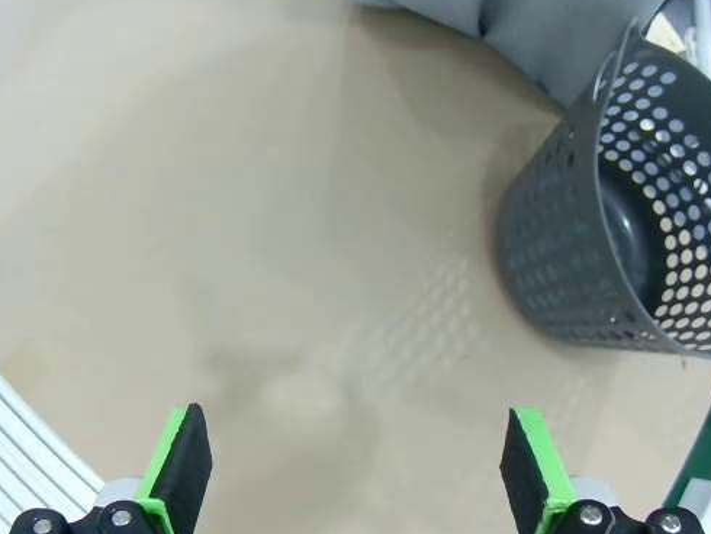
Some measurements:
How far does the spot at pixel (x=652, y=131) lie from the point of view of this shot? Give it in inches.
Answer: 16.5
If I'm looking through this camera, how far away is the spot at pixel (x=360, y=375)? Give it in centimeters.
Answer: 44.7
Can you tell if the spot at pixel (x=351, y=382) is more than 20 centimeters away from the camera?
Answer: Yes.
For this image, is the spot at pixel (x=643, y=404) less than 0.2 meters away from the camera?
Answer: No.
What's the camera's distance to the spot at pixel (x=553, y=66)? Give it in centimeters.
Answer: 47.3
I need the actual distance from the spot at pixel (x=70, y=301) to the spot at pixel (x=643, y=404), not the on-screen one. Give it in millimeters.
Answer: 576
